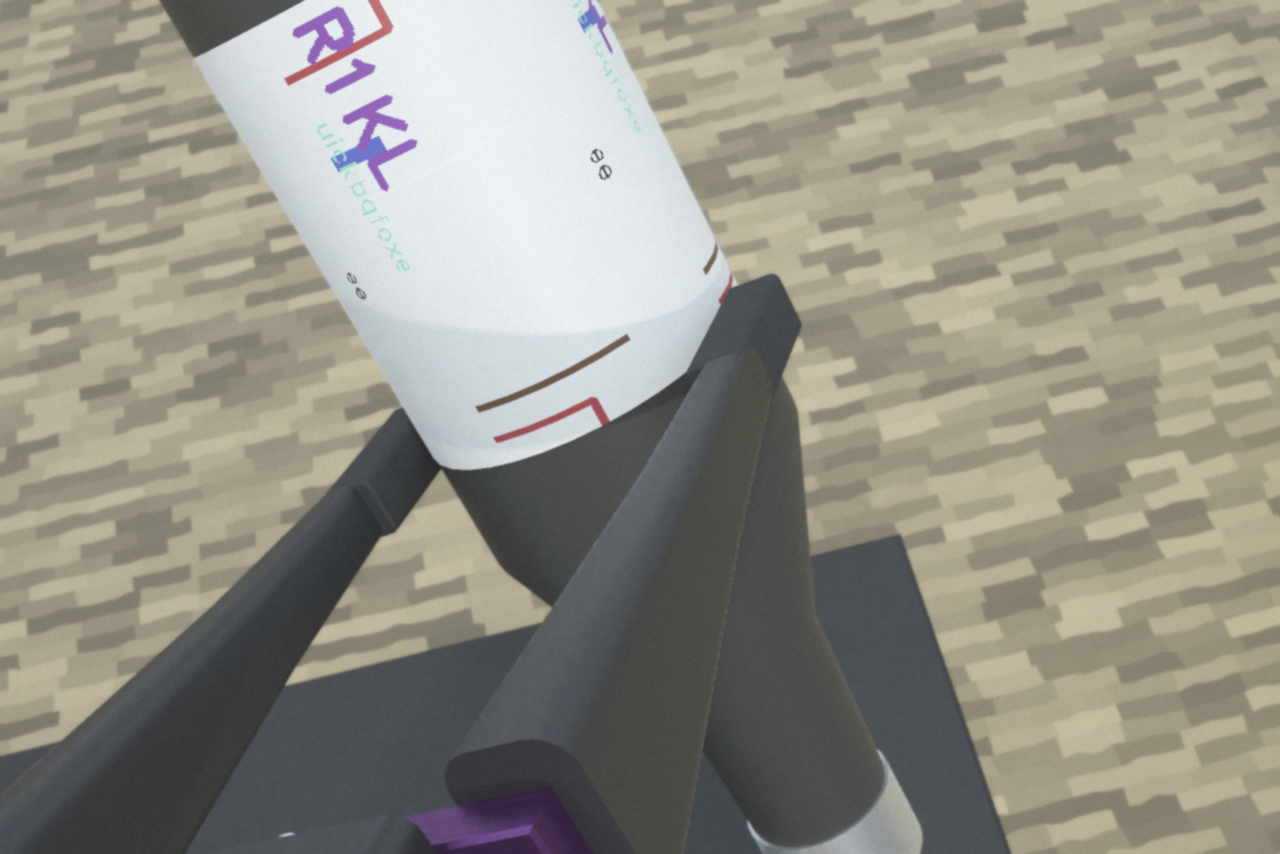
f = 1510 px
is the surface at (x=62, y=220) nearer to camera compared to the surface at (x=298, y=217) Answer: No
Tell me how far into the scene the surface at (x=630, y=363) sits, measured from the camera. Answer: 232 mm or so.
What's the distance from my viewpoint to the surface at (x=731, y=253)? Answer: Its depth is about 1588 mm.
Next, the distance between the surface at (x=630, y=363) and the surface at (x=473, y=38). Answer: Close to 54 mm.
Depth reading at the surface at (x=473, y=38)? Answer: The depth is 214 mm.
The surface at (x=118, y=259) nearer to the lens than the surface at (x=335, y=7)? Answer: No
